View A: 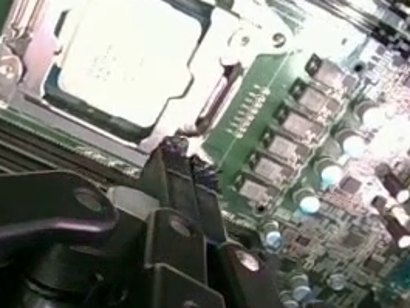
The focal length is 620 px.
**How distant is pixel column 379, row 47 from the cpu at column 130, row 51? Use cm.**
Around 8.9 cm, point to point.

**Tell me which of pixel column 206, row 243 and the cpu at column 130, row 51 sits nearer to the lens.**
The nearer one is pixel column 206, row 243.

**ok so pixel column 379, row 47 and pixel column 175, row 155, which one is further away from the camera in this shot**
Pixel column 379, row 47 is further away.

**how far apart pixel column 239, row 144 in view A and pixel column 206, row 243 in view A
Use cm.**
The distance is about 11.8 cm.

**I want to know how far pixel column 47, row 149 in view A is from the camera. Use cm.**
Roughly 23.3 cm from the viewpoint.

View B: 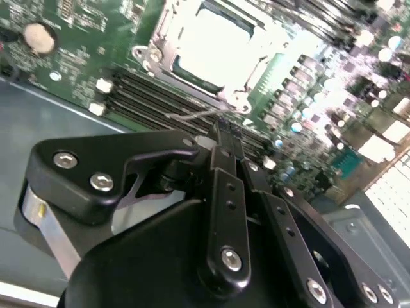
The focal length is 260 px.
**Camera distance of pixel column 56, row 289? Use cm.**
Somewhere near 9.5 cm.

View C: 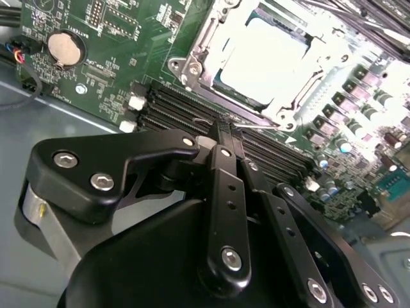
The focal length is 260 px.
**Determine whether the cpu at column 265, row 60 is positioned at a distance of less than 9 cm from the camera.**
no

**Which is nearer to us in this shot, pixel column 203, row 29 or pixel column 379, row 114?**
That would be pixel column 203, row 29.

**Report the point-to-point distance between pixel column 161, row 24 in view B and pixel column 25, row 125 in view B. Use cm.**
Roughly 11.4 cm in a straight line.

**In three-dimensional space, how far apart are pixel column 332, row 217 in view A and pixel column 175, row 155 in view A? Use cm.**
Around 11.9 cm.

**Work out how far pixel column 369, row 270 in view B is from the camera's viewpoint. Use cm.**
Pixel column 369, row 270 in view B sits about 8.7 cm away.

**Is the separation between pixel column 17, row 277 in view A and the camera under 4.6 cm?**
no

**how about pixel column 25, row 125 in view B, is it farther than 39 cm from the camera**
no

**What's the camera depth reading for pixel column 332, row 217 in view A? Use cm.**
Its depth is about 26.2 cm.

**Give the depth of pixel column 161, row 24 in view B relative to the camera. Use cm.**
It's 17.5 cm away.

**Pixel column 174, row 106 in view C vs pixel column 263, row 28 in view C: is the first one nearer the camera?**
no

